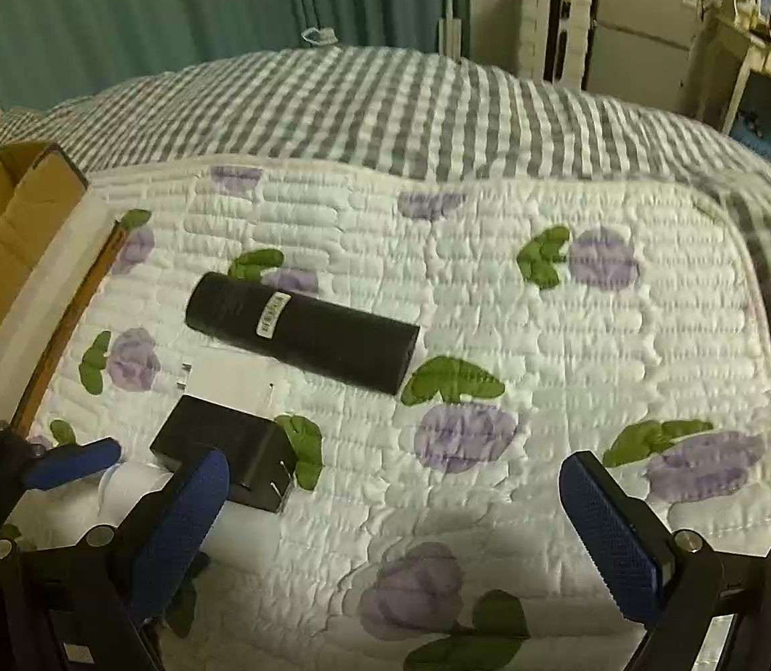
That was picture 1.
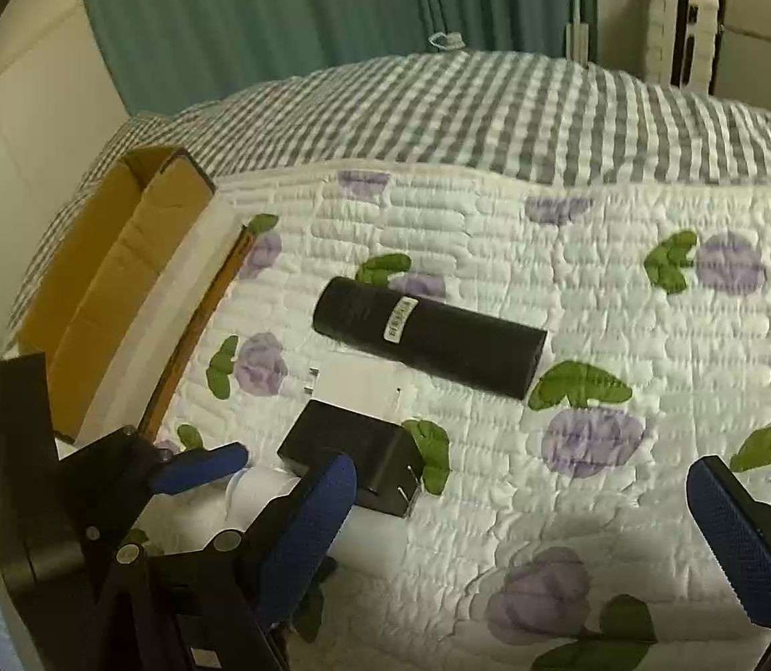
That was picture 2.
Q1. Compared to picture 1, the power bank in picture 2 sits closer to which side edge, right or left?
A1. right

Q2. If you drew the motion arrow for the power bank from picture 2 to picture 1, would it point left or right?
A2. left

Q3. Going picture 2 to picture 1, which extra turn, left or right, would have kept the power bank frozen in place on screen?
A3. left

